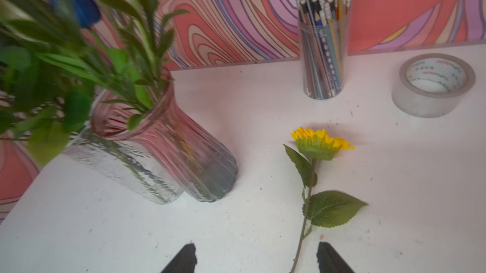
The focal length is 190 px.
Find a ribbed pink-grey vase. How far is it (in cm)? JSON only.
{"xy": [197, 160], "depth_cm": 28.9}
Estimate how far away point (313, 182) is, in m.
0.32
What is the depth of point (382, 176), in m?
0.31
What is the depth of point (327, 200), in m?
0.30
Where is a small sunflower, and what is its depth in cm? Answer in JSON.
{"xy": [316, 145], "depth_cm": 30.3}
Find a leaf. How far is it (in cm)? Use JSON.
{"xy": [333, 207], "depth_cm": 28.6}
